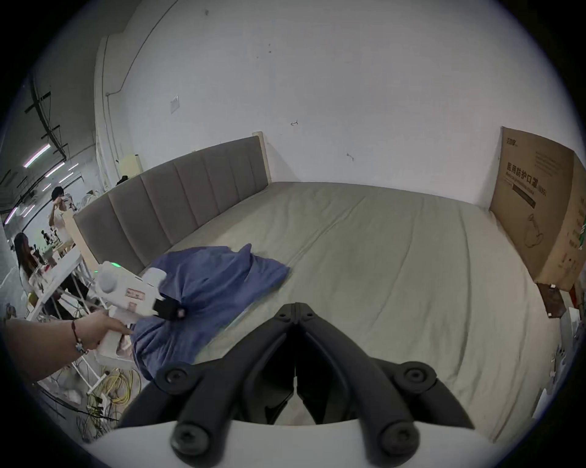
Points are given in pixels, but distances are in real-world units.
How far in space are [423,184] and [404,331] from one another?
0.852 m

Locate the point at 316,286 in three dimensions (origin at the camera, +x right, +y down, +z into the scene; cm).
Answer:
(5.5, 12.5, 40.0)

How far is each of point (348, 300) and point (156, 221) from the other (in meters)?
0.759

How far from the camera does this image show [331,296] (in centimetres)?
36.9

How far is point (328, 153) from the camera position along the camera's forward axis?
95.1 cm

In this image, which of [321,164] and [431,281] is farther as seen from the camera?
[321,164]

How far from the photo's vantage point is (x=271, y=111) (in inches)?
37.13

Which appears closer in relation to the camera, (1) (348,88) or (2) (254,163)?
(1) (348,88)

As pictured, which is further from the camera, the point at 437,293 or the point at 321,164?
the point at 321,164

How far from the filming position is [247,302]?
1.264 feet

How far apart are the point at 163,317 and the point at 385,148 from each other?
114.4 centimetres

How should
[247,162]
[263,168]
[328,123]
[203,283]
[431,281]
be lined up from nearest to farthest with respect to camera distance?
[431,281] < [203,283] < [328,123] < [247,162] < [263,168]

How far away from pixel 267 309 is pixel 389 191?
2.752 feet

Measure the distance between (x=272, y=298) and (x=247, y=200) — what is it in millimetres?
716

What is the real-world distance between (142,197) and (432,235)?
1088 millimetres

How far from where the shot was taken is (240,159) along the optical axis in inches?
36.90

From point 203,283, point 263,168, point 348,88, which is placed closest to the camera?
point 203,283

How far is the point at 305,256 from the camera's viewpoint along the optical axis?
0.496 meters

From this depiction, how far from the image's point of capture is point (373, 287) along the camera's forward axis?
366mm

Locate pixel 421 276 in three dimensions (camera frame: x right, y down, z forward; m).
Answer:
(0.330, 0.108, 0.356)

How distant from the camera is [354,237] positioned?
0.537 m

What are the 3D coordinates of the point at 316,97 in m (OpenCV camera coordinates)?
(0.135, -0.775, 0.780)

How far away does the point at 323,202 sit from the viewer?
2.608 feet
